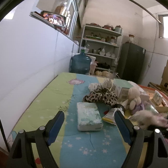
The real-world width of the tissue pack at pixel (89, 116) is close to 2.0 inches.
The tissue pack at pixel (89, 116) sits 6.6 inches from the camera.
